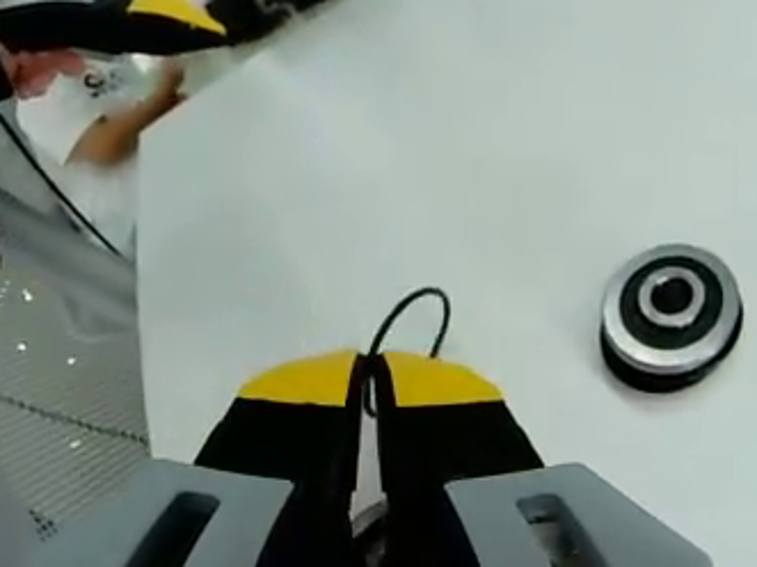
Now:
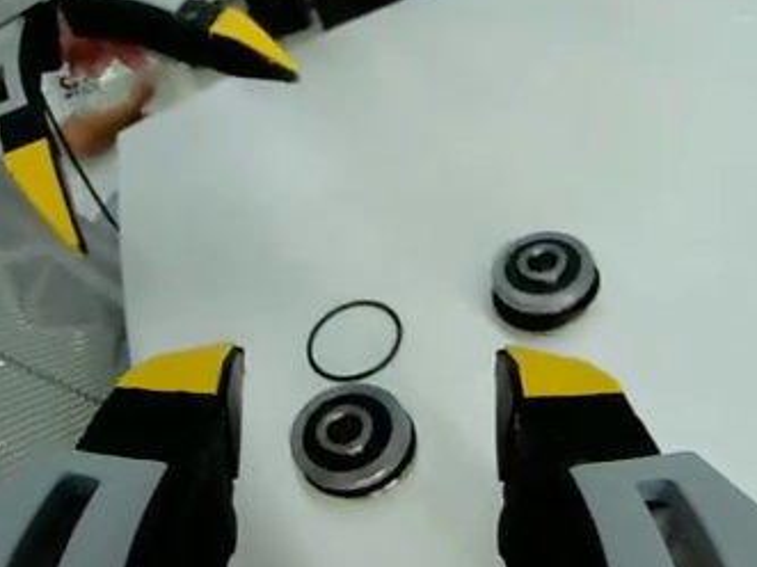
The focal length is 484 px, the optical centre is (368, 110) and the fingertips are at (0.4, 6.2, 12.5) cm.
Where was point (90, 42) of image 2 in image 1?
[29, 55]
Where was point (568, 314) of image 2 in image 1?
[702, 370]
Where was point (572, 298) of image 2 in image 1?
[712, 348]
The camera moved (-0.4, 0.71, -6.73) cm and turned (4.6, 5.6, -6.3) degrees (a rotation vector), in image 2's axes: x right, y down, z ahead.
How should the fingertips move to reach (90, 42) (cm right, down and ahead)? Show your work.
Match in image 1: (29, 55)
Lens distortion: too large to triangulate
Estimated depth: about 24.4 cm
Right of the camera: about -16.0 cm
Down from the camera: about -3.9 cm
From the fingertips = (right, down, depth) - fingertips = (-16.0, -3.9, 24.4) - (0.4, 6.2, 12.5) = (-16.4, -10.1, 11.9) cm
Between the fingers? no
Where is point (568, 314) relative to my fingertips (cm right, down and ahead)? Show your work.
Match in image 1: (702, 370)
Lens distortion: too large to triangulate
Estimated depth: about 16.2 cm
Right of the camera: about 7.6 cm
Down from the camera: about 7.8 cm
From the fingertips = (right, down, depth) - fingertips = (7.6, 7.8, 16.2) - (0.4, 6.2, 12.5) = (7.2, 1.6, 3.7) cm
Between the fingers? no
